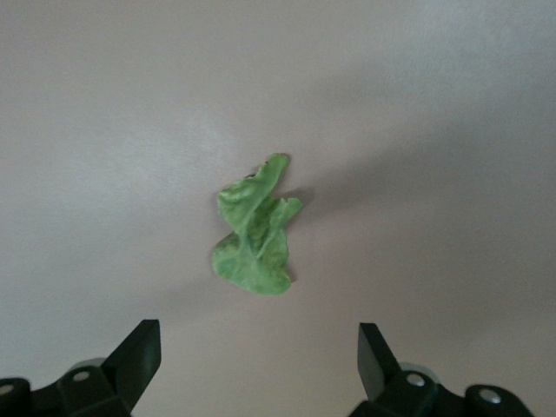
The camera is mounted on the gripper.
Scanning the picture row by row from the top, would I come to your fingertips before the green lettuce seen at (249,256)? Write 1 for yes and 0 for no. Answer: 0
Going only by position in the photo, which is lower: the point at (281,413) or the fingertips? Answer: the point at (281,413)
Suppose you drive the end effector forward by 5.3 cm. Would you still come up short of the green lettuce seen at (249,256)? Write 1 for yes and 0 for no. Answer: 1
